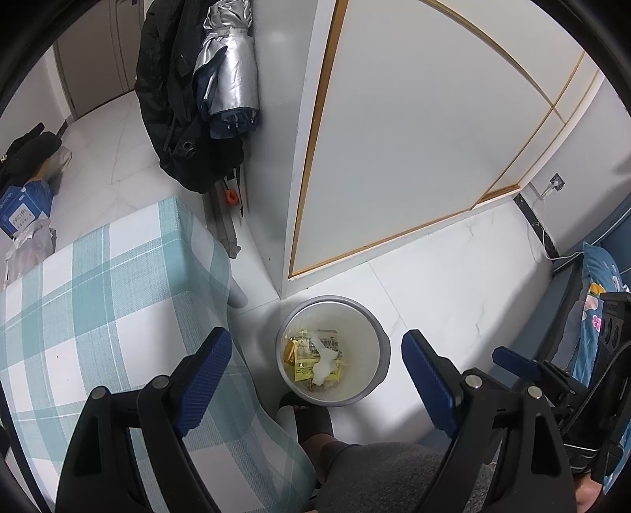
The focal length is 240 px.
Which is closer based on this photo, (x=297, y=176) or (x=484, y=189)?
(x=297, y=176)

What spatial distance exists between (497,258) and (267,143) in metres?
1.032

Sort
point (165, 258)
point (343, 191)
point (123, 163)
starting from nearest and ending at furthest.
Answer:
point (165, 258) → point (343, 191) → point (123, 163)

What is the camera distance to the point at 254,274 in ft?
2.195

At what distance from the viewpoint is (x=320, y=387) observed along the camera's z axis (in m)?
0.503

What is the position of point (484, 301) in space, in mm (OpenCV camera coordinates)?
(636, 120, 740)

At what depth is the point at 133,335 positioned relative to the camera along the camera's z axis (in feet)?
0.579

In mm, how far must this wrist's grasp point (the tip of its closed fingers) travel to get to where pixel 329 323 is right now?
399

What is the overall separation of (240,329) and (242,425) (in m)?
0.442

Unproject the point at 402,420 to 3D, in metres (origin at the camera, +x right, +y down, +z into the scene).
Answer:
(0.240, 0.414, 0.543)

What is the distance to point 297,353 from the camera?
0.524 m

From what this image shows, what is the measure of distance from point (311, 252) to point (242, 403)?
13.16 inches

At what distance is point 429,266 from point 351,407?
0.515 metres

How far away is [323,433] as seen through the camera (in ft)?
1.423

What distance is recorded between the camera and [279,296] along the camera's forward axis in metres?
0.641

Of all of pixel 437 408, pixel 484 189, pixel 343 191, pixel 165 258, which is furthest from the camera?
pixel 484 189

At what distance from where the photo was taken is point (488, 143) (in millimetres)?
388

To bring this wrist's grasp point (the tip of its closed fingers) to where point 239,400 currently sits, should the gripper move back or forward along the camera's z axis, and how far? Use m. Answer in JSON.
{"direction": "forward", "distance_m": 0.070}

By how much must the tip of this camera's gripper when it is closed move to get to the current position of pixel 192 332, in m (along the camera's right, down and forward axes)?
(-0.107, 0.021, 0.058)

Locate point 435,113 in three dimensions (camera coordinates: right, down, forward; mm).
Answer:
(167, -216, 254)

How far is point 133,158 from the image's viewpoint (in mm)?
810

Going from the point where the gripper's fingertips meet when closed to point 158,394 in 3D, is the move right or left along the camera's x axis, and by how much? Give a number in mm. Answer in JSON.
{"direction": "left", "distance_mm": 53}

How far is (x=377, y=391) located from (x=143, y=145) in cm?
139.7

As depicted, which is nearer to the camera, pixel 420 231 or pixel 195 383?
pixel 195 383

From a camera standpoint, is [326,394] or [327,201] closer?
[327,201]

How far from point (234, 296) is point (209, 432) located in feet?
1.066

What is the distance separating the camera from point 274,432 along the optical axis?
0.285 meters
